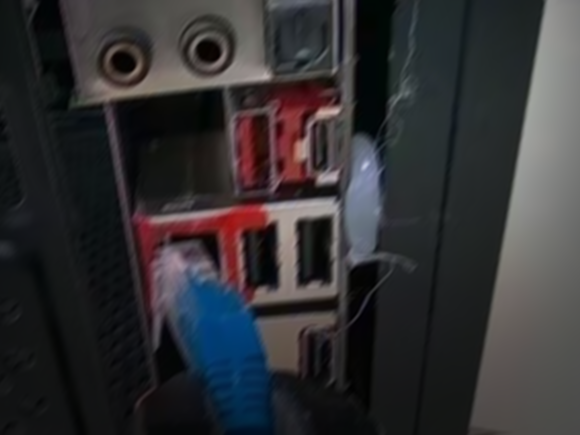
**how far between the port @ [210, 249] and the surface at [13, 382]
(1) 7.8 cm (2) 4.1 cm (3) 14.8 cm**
(2)

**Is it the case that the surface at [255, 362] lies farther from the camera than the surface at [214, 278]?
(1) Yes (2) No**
(2)

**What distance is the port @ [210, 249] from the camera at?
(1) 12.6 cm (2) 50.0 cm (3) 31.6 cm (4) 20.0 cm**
(1)

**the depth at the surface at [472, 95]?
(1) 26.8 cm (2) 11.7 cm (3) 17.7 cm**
(2)

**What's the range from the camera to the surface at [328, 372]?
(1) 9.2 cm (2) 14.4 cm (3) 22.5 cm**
(2)

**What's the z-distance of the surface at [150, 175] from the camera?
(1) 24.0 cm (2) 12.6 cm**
(2)

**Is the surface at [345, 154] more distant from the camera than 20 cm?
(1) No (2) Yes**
(1)

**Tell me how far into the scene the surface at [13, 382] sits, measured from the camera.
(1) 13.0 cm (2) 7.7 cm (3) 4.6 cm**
(1)

